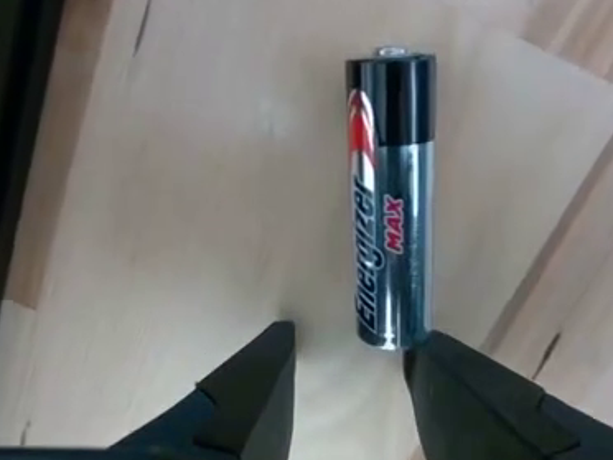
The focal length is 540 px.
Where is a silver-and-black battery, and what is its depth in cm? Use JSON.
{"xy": [389, 78], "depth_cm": 8.0}
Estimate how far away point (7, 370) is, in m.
0.11
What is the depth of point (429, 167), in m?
0.09
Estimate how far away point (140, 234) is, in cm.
9.8
